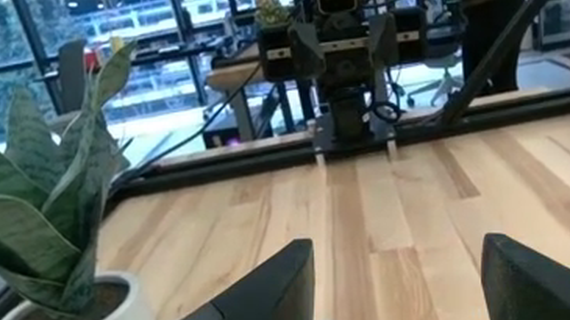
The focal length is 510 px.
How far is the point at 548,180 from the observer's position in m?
0.524

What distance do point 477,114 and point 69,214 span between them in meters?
0.609

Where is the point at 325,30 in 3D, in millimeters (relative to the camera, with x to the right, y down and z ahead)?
(48, -147, 575)

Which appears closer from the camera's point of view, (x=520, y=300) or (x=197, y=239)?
(x=520, y=300)

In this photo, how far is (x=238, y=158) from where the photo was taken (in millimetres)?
824

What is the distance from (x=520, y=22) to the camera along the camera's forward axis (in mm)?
676

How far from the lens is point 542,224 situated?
0.444 meters

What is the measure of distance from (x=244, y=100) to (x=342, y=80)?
5.274ft

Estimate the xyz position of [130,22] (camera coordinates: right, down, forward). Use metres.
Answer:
(-1.309, -1.182, 4.572)

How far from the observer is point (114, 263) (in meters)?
0.591

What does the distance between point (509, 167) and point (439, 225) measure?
0.157 m

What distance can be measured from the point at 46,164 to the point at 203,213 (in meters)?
0.337

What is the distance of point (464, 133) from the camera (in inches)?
28.80

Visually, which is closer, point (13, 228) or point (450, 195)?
point (13, 228)

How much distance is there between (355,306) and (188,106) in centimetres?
440.3

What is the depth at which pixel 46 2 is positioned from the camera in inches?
180.78

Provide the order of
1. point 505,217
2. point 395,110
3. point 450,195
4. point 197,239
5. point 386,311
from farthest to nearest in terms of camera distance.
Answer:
point 395,110 > point 197,239 > point 450,195 > point 505,217 > point 386,311

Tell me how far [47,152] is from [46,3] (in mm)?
4819

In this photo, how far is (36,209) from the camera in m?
0.286

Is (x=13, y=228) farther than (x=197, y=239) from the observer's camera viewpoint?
No

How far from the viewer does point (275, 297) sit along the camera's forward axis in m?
0.076

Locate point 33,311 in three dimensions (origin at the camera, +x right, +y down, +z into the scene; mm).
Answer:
(-169, 104, 364)

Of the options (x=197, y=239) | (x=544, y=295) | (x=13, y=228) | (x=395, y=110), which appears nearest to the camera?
(x=544, y=295)
